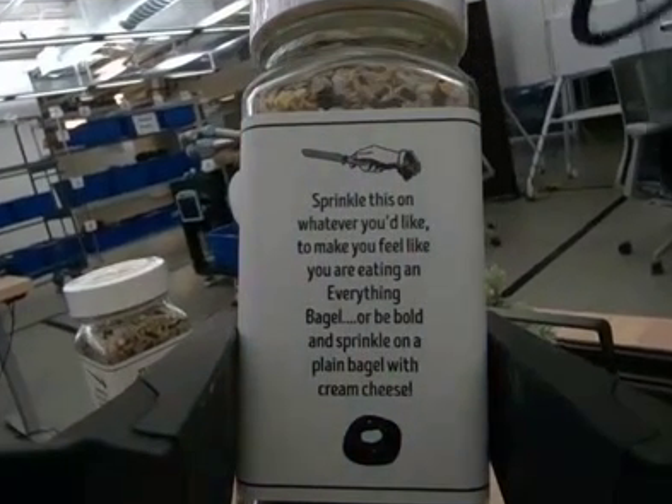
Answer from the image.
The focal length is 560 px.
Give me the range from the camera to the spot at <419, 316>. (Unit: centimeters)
Around 9.0 centimeters.
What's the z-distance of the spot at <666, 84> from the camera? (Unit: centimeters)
The depth is 281.8 centimeters.
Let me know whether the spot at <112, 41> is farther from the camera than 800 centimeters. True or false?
false
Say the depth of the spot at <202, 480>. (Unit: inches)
About 2.9 inches from the camera.
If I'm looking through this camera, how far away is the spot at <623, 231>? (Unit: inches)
Looks like 128.5 inches.
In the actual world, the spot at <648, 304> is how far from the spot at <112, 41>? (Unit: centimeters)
Straight line: 456.7 centimeters.
